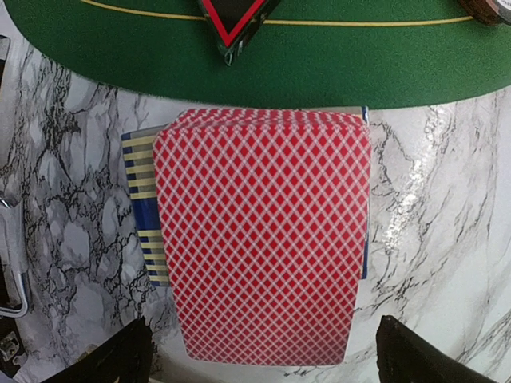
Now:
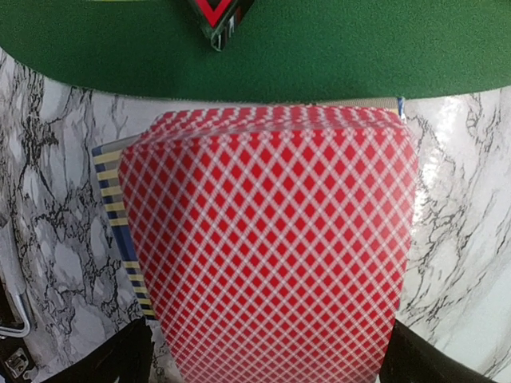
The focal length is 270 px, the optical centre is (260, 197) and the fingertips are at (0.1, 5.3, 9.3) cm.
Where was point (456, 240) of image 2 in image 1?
[417, 227]
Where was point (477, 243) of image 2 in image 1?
[437, 231]
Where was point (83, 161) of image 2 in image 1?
[103, 148]
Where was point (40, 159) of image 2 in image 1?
[60, 145]
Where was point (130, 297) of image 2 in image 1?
[134, 272]
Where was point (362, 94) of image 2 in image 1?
[338, 104]
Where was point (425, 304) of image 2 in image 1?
[393, 283]
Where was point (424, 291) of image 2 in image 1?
[391, 271]
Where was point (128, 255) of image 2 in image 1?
[144, 225]
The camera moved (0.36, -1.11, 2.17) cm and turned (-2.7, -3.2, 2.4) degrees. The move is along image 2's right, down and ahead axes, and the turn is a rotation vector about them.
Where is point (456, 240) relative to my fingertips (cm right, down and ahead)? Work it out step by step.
Same point in image 1: (417, 227)
Lens distortion: too large to triangulate
Depth ≈ 8.5 cm
Right of the camera ≈ 7.6 cm
Down from the camera ≈ 1.7 cm
From the fingertips = (right, down, depth) − fingertips = (7.6, 1.7, 8.5) − (0.1, 5.3, 9.3) = (7.5, -3.6, -0.8) cm
Between the fingers? no
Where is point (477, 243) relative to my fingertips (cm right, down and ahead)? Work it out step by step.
Same point in image 1: (437, 231)
Lens distortion: too large to triangulate
Depth ≈ 8.4 cm
Right of the camera ≈ 8.8 cm
Down from the camera ≈ 1.9 cm
From the fingertips = (right, down, depth) − fingertips = (8.8, 1.9, 8.4) − (0.1, 5.3, 9.3) = (8.7, -3.4, -0.9) cm
Between the fingers? no
